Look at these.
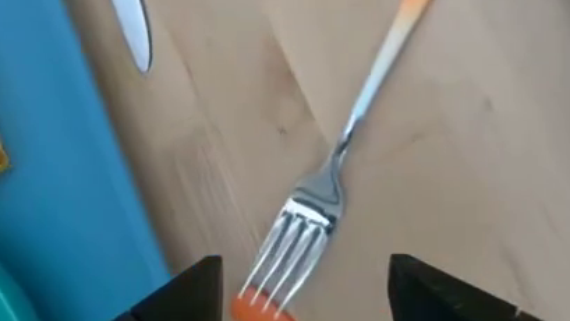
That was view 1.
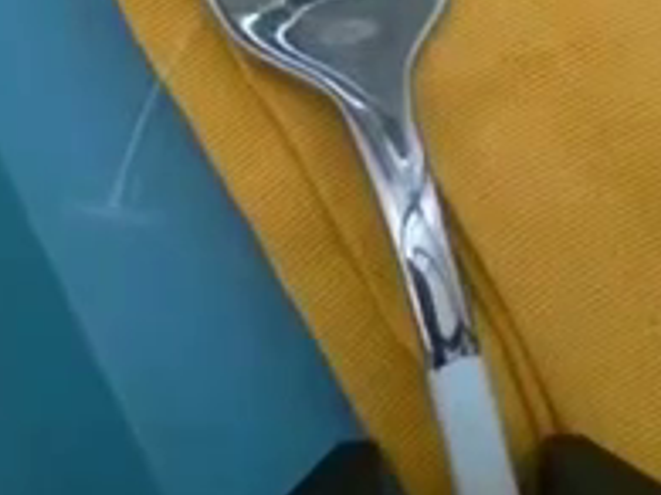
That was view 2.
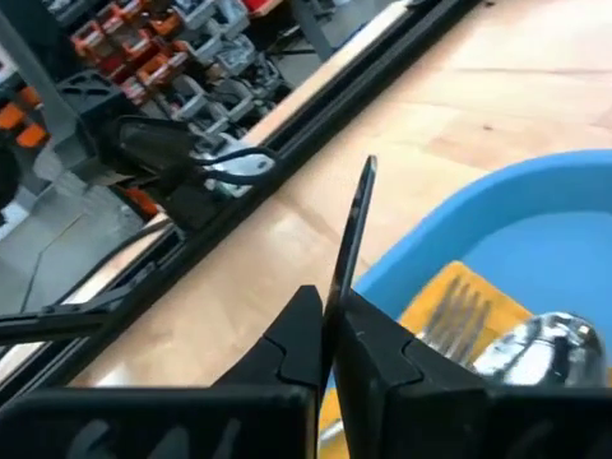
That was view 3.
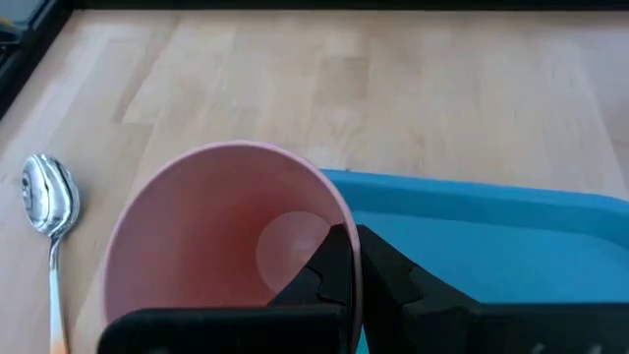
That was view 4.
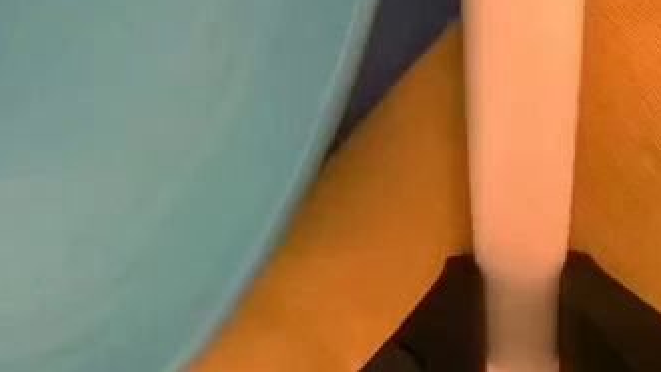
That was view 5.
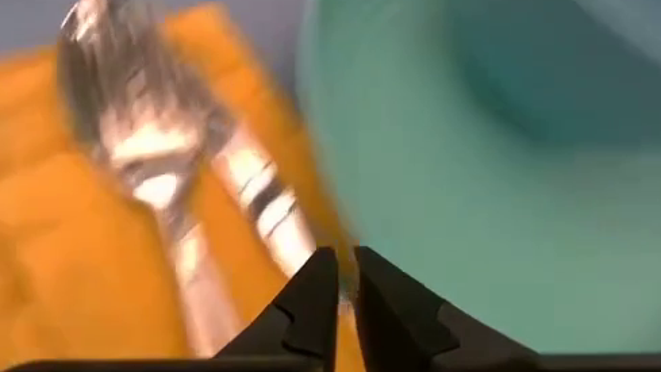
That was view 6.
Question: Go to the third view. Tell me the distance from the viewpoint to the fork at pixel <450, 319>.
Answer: around 171 millimeters

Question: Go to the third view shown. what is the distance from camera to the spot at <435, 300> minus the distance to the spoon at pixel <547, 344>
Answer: around 45 millimeters

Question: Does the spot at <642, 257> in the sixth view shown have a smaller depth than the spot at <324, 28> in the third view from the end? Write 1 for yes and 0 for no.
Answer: 1

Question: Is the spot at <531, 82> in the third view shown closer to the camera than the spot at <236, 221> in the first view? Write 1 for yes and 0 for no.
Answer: 0

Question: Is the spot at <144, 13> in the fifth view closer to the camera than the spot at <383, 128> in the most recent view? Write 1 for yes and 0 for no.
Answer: 1

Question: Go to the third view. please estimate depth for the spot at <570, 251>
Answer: around 183 millimeters

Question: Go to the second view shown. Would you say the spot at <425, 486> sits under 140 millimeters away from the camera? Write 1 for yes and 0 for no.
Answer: 1

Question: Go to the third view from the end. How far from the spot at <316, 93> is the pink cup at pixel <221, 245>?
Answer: around 189 millimeters

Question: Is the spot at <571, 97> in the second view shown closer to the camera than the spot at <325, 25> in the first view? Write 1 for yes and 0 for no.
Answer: 1

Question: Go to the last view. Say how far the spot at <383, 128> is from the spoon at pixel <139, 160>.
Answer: around 97 millimeters

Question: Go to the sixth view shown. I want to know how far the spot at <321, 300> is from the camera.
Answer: around 76 millimeters

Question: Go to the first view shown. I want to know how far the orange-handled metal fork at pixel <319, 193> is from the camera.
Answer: around 204 millimeters

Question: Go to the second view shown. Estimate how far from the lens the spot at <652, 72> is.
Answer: around 110 millimeters

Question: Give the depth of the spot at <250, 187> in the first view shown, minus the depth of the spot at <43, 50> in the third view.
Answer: -70 millimeters

